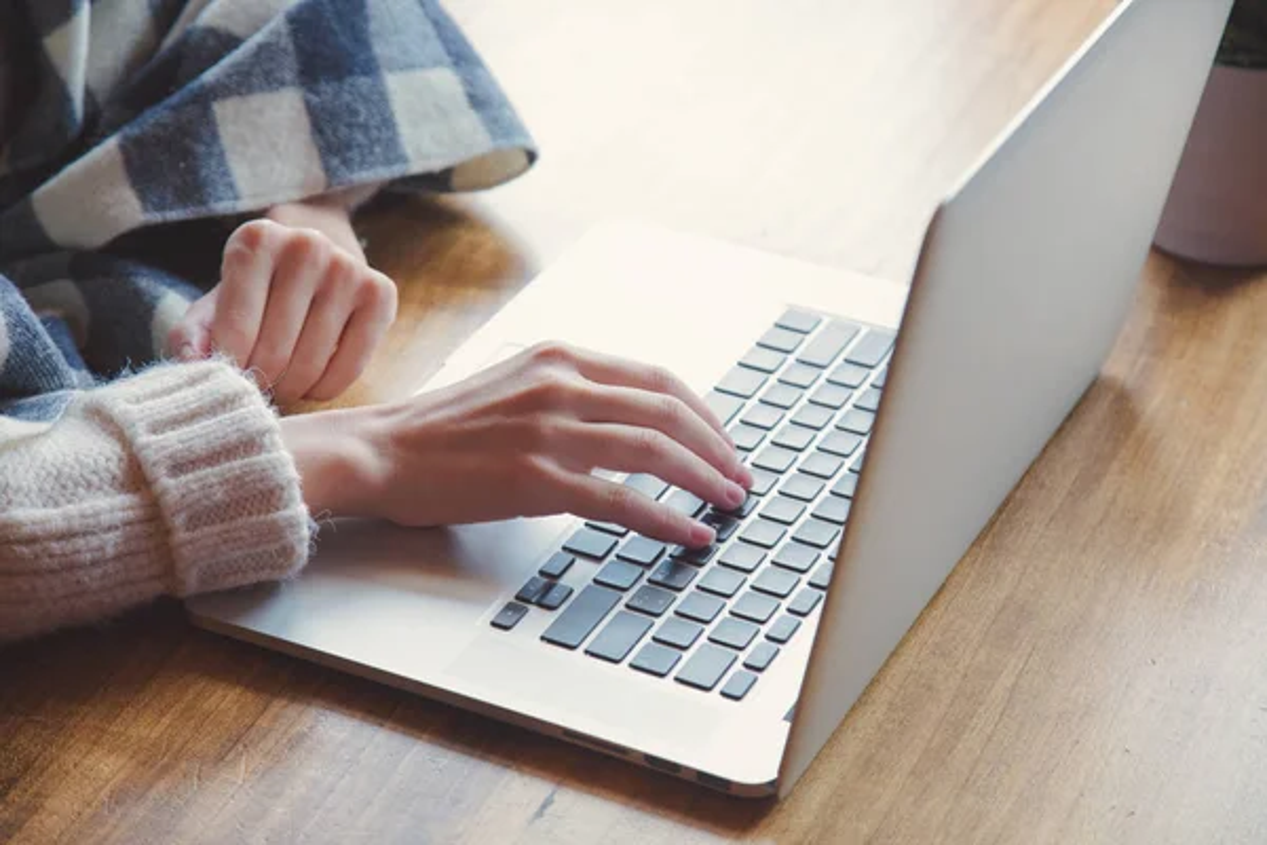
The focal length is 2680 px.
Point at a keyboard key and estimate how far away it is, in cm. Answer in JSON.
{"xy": [581, 617], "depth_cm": 122.7}
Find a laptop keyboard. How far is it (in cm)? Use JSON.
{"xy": [754, 539], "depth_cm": 127.3}
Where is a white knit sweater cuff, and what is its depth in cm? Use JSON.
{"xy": [214, 474], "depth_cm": 123.3}
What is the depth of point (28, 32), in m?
1.47
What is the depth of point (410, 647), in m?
1.22
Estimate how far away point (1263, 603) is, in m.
1.27
